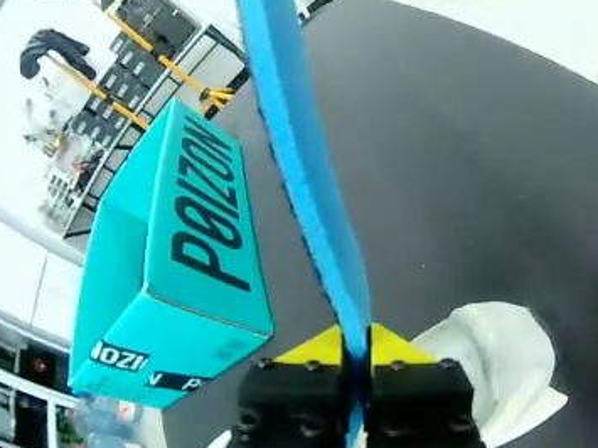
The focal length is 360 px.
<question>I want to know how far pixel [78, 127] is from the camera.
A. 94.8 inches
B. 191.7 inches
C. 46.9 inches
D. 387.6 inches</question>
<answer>A</answer>
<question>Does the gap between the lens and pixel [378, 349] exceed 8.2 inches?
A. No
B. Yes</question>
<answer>A</answer>
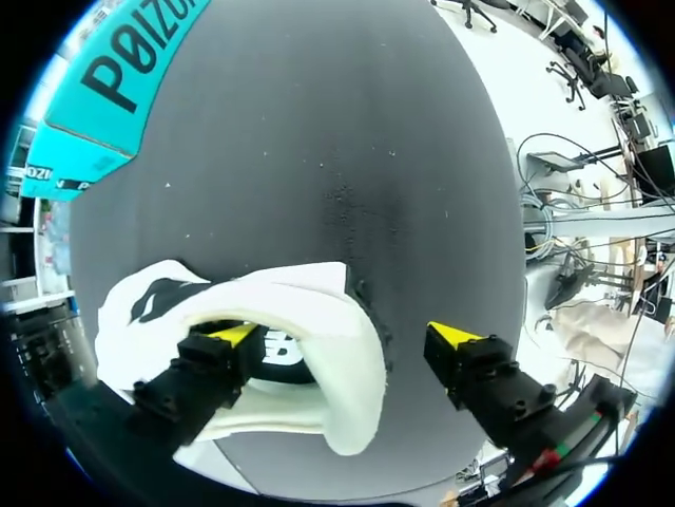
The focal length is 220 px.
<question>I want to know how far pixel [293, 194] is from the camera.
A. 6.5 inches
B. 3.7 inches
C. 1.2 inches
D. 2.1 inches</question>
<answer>A</answer>
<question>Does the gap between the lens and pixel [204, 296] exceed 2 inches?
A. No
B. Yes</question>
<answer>B</answer>
